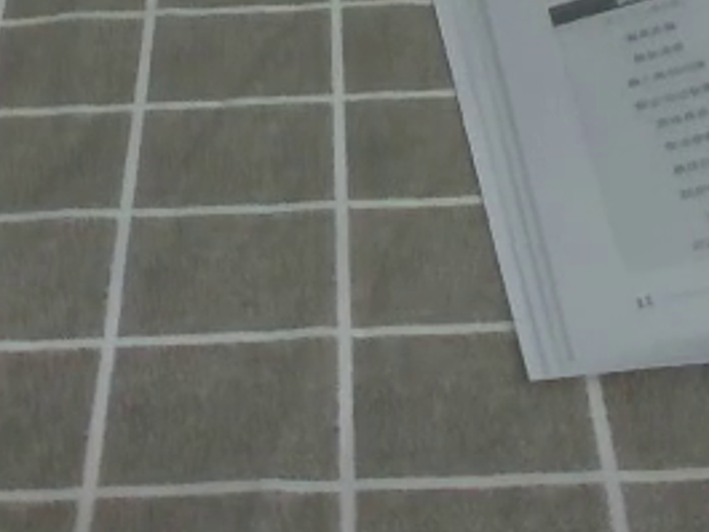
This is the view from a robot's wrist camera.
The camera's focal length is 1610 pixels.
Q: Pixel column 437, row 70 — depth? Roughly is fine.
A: Approximately 42 centimeters.
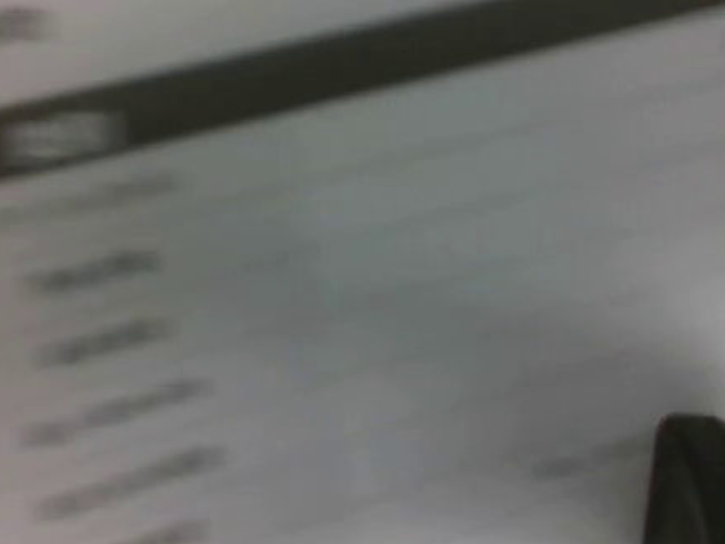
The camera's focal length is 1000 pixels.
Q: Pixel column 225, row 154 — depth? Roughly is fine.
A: Approximately 13 centimeters.
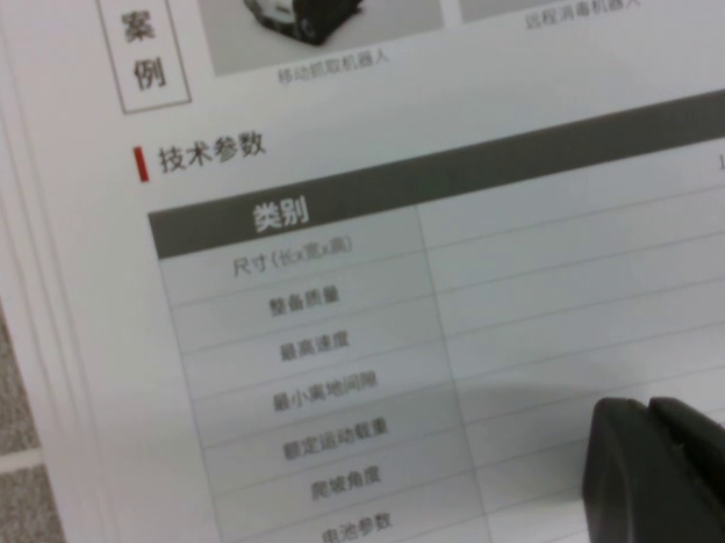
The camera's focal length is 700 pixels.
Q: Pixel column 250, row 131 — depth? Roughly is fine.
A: Approximately 13 centimeters.
